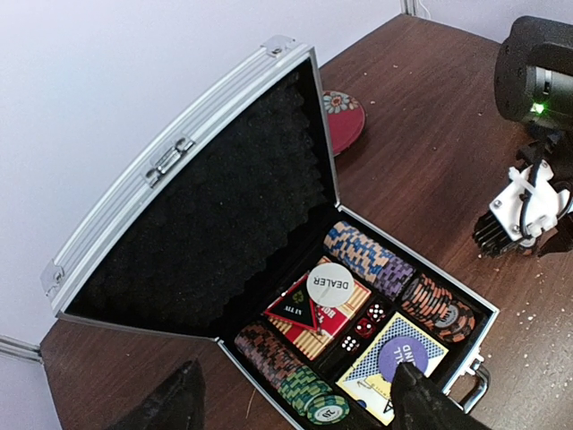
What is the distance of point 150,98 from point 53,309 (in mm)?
369

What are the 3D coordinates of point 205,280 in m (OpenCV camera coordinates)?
(-0.074, 0.047, 0.241)

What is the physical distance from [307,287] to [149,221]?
0.179m

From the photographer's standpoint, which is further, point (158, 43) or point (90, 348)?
point (90, 348)

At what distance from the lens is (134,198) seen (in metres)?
0.131

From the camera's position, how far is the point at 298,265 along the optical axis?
312 mm

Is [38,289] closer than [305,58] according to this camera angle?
No

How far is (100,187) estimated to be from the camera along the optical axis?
410 mm

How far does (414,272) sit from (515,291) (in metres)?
0.124

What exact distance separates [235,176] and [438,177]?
10.67 inches

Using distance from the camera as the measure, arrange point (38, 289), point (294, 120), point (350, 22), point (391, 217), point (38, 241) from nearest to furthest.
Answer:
1. point (294, 120)
2. point (391, 217)
3. point (38, 241)
4. point (38, 289)
5. point (350, 22)

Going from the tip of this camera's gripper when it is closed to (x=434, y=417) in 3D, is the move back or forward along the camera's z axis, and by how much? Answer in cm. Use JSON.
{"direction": "back", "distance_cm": 3.4}

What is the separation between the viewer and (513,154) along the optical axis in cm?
32.8

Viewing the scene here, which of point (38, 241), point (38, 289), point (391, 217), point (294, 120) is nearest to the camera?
point (294, 120)

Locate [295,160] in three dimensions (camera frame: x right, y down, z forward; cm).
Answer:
(0.1, -5.1, 24.1)

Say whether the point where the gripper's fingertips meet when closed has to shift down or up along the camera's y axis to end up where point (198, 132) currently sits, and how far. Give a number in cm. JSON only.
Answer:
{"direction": "up", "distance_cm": 9.8}

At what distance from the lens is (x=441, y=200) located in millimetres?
335

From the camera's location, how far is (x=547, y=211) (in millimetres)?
171

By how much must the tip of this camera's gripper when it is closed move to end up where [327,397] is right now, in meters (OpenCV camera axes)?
(0.028, 0.102, 0.147)

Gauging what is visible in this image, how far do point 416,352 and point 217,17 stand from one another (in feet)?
1.661

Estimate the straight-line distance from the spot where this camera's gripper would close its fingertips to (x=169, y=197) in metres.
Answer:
0.121

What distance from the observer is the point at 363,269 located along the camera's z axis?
11.34 inches

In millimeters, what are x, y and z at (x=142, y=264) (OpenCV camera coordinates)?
(-97, 26, 175)

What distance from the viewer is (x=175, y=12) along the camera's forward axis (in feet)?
1.090

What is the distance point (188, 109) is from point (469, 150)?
1.188 feet

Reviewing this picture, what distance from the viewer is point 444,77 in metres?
0.431

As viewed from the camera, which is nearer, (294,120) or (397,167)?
(294,120)
